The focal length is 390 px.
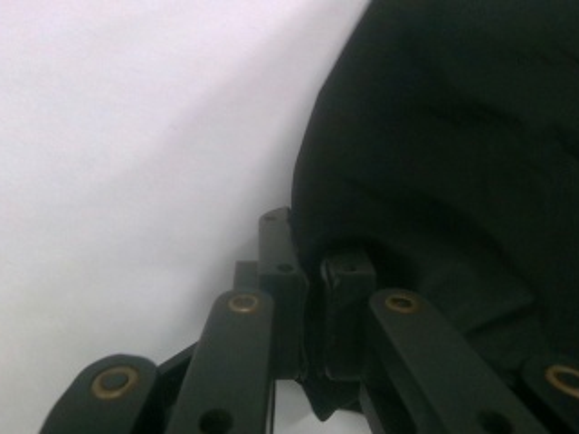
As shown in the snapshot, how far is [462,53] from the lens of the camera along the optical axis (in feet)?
0.503

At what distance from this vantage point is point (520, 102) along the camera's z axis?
16.9cm

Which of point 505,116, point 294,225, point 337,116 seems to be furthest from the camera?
point 505,116

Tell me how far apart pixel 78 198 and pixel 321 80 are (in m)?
0.085

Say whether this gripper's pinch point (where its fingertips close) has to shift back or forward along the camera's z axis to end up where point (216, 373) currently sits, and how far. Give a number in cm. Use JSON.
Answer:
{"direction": "back", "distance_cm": 5.8}

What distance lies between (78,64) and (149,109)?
0.077 feet

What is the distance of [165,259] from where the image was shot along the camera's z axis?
116mm

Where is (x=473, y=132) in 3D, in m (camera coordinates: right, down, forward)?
(0.071, -0.033, 0.157)

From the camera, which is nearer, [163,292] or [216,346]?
[216,346]

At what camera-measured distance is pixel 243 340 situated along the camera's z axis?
0.063m

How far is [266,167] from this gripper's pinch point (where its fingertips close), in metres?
0.031

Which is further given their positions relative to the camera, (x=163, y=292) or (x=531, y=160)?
(x=531, y=160)

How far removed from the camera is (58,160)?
0.352 feet

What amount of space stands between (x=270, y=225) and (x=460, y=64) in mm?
105

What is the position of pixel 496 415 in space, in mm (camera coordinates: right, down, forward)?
(26, 25, 51)

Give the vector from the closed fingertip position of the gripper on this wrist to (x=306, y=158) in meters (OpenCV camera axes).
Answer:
(0.003, -0.025, 0.005)

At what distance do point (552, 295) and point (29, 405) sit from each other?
0.635ft

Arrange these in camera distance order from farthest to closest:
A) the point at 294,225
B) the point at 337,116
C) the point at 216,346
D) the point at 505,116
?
the point at 505,116 → the point at 337,116 → the point at 294,225 → the point at 216,346

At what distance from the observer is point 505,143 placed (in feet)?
0.548

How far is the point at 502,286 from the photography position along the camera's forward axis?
0.515ft

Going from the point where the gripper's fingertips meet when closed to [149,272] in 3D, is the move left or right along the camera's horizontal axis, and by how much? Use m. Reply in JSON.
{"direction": "left", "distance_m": 0.043}

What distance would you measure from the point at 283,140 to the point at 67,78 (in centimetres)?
6.8

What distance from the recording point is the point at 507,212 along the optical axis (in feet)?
0.541

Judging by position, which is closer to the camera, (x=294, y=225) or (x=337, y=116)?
(x=294, y=225)

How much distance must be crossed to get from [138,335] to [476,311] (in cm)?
11.6

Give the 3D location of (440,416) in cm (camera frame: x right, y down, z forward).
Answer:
(1.9, 2.5, 5.0)

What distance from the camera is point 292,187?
0.120 m
